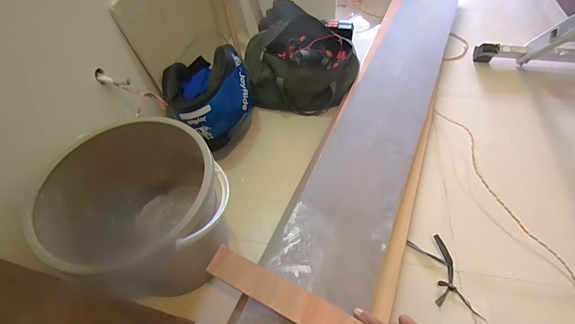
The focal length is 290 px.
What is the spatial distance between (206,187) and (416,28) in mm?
1021

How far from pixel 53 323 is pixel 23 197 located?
0.235 metres

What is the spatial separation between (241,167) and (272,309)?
1.378 feet

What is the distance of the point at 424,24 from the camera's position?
43.30 inches

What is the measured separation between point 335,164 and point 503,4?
1.301 m

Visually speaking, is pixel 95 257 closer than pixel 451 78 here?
Yes

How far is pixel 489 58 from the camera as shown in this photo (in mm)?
1050

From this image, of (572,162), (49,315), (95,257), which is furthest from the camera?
(572,162)

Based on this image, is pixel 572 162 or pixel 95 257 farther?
pixel 572 162

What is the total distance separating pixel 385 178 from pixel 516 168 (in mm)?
414

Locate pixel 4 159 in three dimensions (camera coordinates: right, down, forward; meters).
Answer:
(-0.473, -0.004, 0.490)

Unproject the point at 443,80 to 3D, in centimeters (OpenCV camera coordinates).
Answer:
(55.0, -28.7, 103.3)

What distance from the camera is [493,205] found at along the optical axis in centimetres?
73.8

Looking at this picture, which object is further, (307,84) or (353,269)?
(307,84)

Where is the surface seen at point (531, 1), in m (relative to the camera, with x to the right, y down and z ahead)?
(1.105, -0.729, 1.326)

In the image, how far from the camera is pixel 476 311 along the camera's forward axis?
615 millimetres

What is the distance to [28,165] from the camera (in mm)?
535

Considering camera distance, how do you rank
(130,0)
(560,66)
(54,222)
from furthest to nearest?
1. (560,66)
2. (130,0)
3. (54,222)

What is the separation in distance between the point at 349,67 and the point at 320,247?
58.3 centimetres

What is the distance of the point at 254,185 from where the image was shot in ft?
2.675

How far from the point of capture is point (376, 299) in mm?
585

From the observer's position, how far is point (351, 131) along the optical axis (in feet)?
2.587

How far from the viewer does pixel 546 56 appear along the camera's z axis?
1.025 meters
